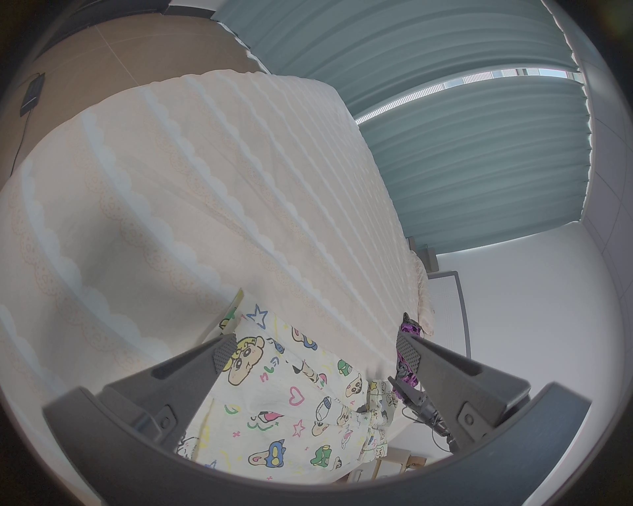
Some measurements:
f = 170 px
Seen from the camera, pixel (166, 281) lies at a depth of 11.0 centimetres.
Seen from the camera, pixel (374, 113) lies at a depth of 99.9 centimetres.
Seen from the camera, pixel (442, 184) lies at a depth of 126.7 centimetres.
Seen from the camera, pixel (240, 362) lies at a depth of 12.3 centimetres.
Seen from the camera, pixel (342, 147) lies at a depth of 53.7 centimetres.
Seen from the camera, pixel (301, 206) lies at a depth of 27.7 centimetres.
